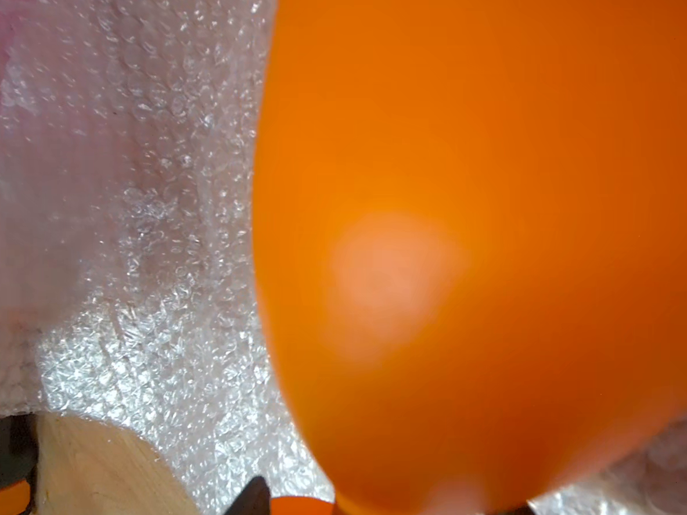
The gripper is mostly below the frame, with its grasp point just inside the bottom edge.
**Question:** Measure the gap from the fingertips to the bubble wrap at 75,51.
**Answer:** About 248 mm straight-line.

